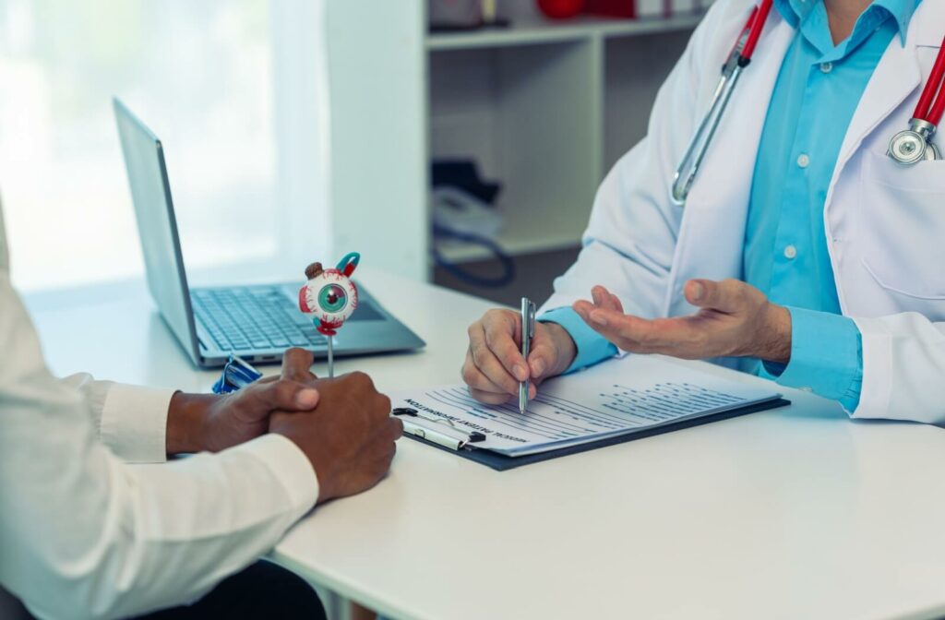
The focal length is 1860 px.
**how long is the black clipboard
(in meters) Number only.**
0.32

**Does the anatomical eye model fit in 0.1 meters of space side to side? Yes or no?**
yes

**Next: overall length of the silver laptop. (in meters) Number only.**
0.40

